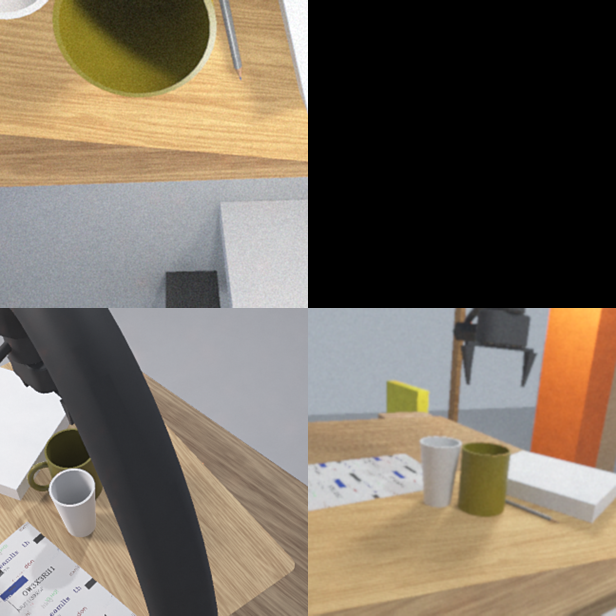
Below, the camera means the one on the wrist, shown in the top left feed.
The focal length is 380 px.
the point at (291, 158) distance from viewpoint - 40.7 cm
the pen @ (231, 35) distance from viewpoint - 28.9 cm
the point at (74, 224) distance from viewpoint - 201.5 cm
the point at (143, 208) distance from viewpoint - 188.9 cm
the point at (34, 26) distance from viewpoint - 29.4 cm
the point at (0, 161) distance from viewpoint - 41.8 cm
camera range to the point at (82, 22) - 22.1 cm
